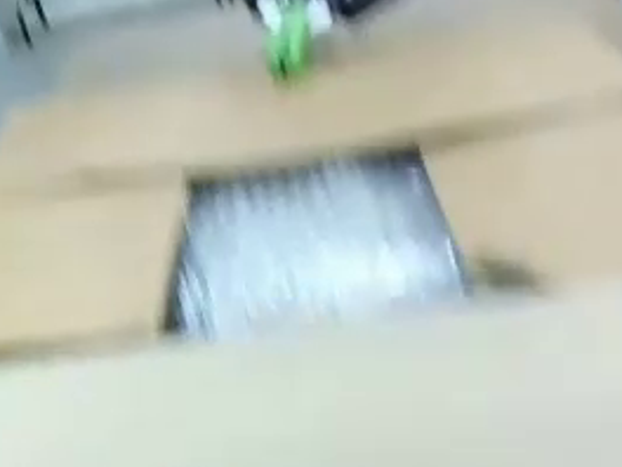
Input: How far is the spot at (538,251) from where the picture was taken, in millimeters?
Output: Roughly 300 mm from the viewpoint.
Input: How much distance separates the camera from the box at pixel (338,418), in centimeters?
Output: Roughly 23 cm from the viewpoint.
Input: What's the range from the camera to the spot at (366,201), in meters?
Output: 0.38 m, roughly.
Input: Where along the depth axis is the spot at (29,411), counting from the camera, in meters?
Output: Depth: 0.25 m.
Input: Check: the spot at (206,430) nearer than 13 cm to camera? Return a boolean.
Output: false
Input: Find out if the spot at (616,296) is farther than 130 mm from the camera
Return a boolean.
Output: true
